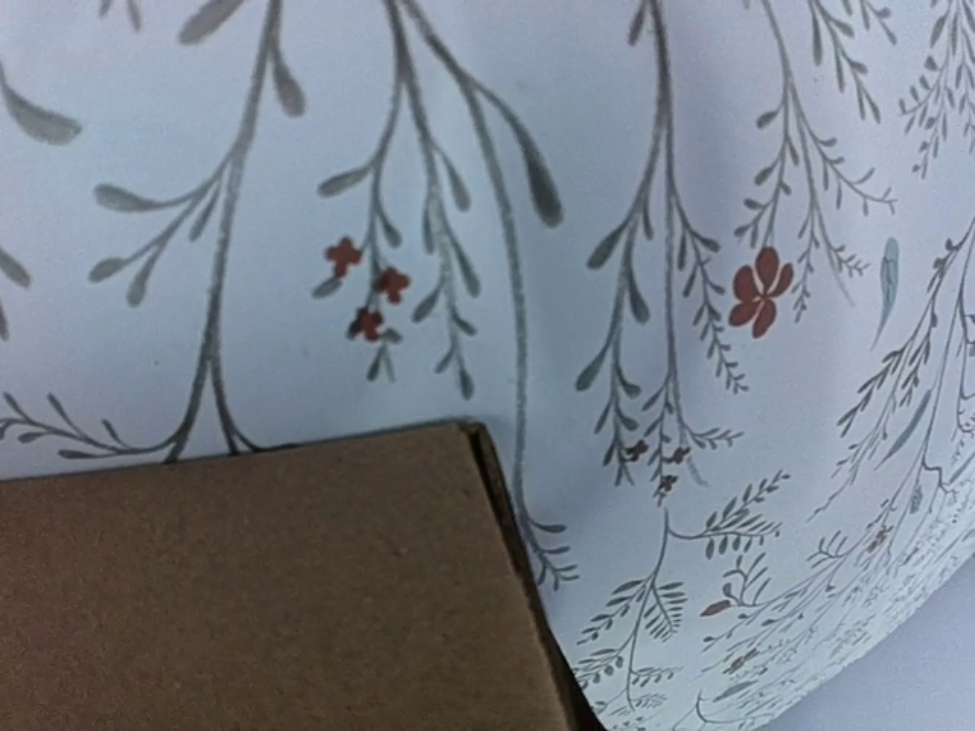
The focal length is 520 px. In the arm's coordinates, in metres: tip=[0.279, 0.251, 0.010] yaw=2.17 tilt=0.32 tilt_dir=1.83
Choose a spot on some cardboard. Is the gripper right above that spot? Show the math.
Cardboard: pixel (340, 585)
Going straight down, the gripper lands at: (491, 619)
Offset right in the picture ≈ -0.023 m
Offset up in the picture ≈ 0.043 m
Picture right, in the arm's axes = (cos(yaw), sin(yaw)) = (cos(2.17), sin(2.17)) = (-0.564, 0.826)
Picture up, in the arm's axes = (-sin(yaw), cos(yaw)) = (-0.826, -0.564)
Move = offset right × picture right + offset up × picture up = -0.023 × (-0.564, 0.826) + 0.043 × (-0.826, -0.564) = (-0.023, -0.043) m
Target = tip + move = (0.279, 0.251) + (-0.023, -0.043) = (0.256, 0.208) m
Length of the move = √((-0.023)² + (-0.043)²) = 0.049 m
Lined up (within 0.02 m)? 0.049 ≥ 0.02, so no
